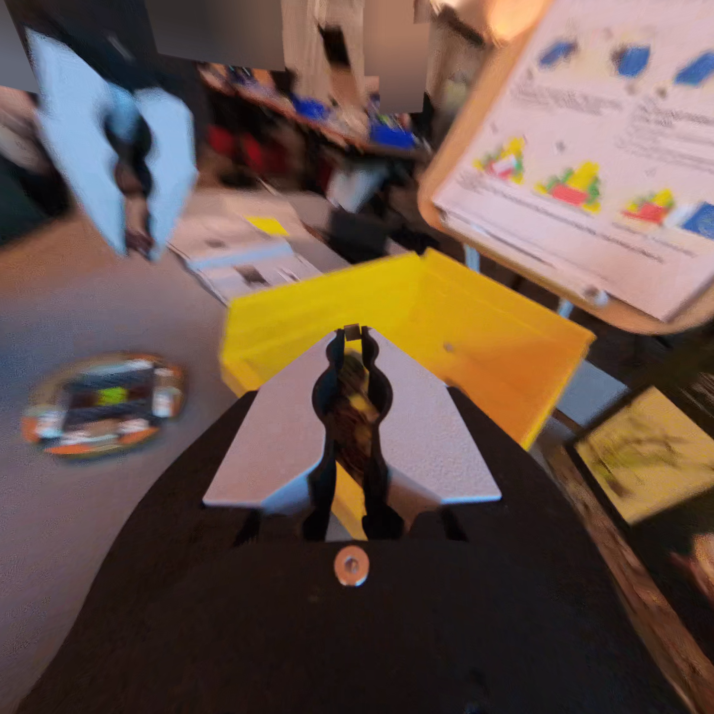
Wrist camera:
In this photo, does the model at (104, 404) lie less than 600 millimetres from the point the shot was taken from? (yes/no)
Yes.
In this photo, does the yellow bin at (483, 347) lie less than 200 millimetres from the point the shot was taken from? (yes/no)
No.
In this photo, does the board at (579, 162) lie less than 600 millimetres from the point the shot was taken from? (yes/no)
Yes.
In this photo, does the point at (550, 454) lie less than 100 millimetres from the point the shot was taken from? (yes/no)
No.
In this photo, does the point at (361, 240) lie less than 800 millimetres from the point the shot was taken from? (yes/no)
Yes.
In this photo, does the point at (423, 405) lie less than 150 millimetres from the point the shot was taken from? (yes/no)
Yes.
